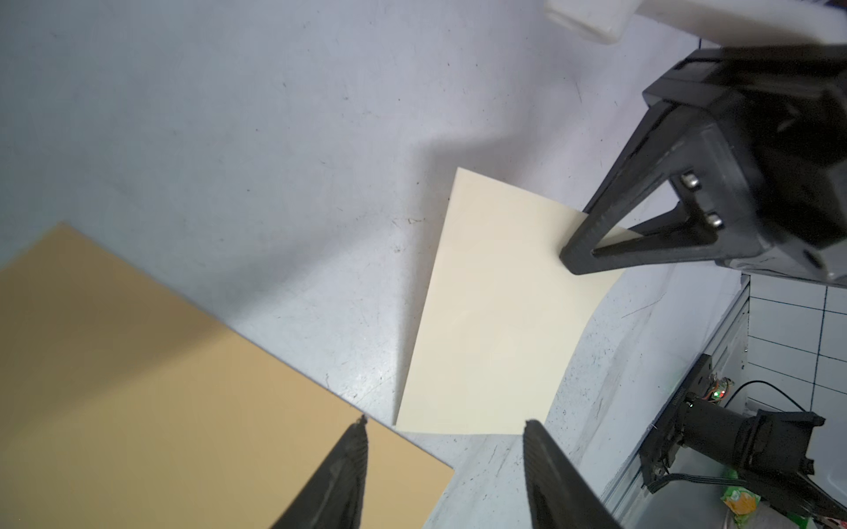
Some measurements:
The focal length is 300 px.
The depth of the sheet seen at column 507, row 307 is 6.9in.
